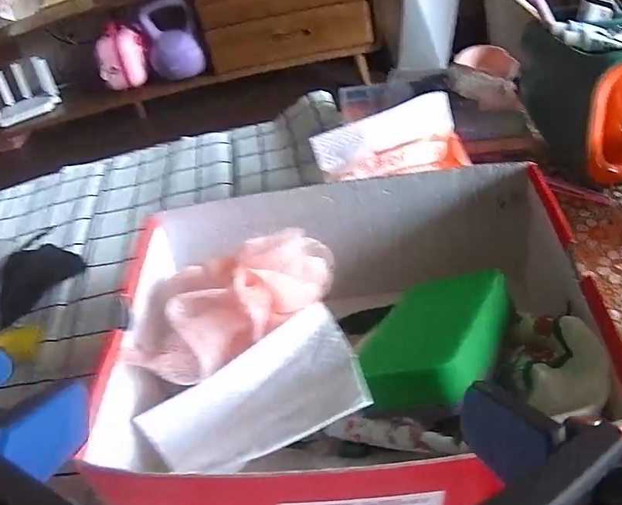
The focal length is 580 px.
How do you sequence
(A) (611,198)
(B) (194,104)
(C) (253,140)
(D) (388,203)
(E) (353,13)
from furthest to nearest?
1. (B) (194,104)
2. (E) (353,13)
3. (C) (253,140)
4. (A) (611,198)
5. (D) (388,203)

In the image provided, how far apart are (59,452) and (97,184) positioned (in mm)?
613

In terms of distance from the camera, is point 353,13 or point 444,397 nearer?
point 444,397

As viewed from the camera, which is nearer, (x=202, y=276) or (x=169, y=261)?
(x=202, y=276)

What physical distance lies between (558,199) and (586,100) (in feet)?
0.350

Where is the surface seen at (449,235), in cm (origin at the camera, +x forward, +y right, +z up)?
(41.2, 10.1, 1.2)

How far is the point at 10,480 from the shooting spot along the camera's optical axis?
0.219 feet

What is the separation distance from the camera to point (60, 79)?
1902 mm

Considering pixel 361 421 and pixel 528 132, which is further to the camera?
pixel 528 132

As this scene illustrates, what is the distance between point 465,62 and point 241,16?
3.786ft

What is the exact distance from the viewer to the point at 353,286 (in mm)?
442

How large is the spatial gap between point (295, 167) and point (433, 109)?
18.6 centimetres

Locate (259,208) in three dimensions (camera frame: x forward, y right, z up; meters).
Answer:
(0.402, -0.036, 0.031)

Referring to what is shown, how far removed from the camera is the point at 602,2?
459 mm

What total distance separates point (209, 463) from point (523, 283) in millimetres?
270

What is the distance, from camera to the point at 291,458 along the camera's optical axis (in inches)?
12.83

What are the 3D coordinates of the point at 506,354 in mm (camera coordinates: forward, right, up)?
(304, 109, -57)

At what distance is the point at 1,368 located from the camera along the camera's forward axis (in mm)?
240

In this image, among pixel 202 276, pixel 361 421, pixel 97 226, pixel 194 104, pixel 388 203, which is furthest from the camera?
pixel 194 104

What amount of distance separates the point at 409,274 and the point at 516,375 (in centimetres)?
15.9

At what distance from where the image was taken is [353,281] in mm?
439

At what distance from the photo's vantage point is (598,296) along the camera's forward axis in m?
0.279

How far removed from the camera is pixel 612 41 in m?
0.425
